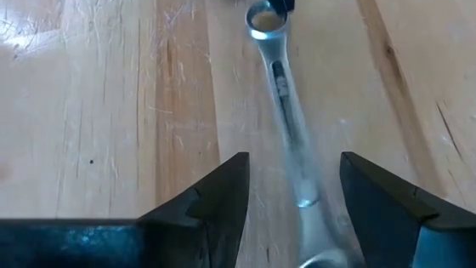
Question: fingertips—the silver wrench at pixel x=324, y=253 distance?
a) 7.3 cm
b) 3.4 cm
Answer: b) 3.4 cm

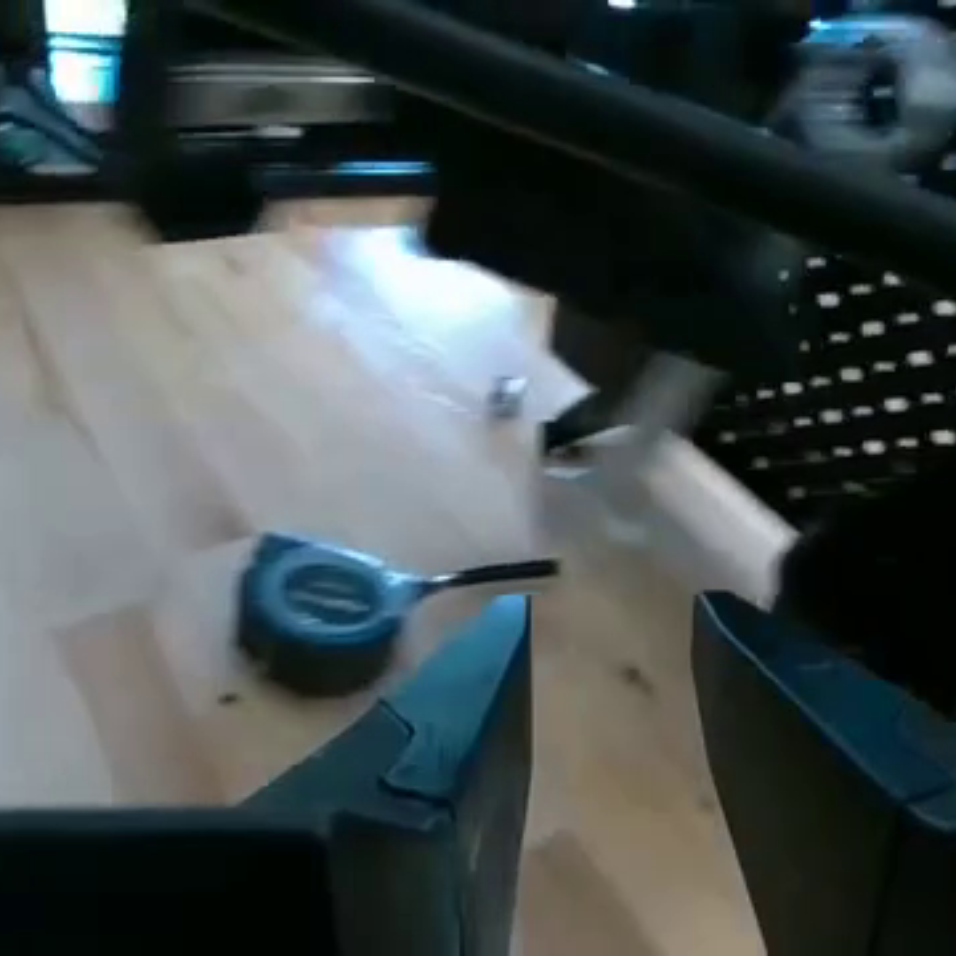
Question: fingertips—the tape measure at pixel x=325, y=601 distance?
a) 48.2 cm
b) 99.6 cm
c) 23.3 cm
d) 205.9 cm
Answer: c) 23.3 cm

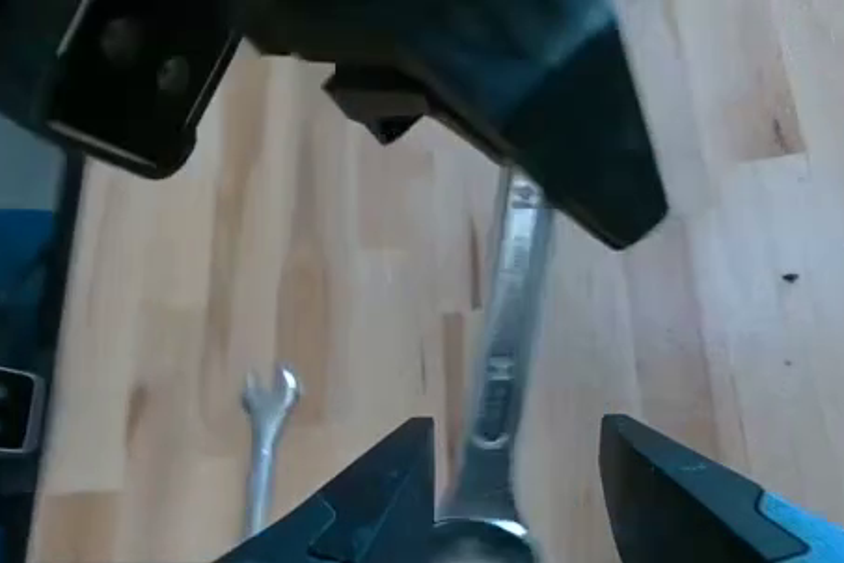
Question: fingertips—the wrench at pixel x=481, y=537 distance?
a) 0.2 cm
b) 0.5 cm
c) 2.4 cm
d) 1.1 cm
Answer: c) 2.4 cm

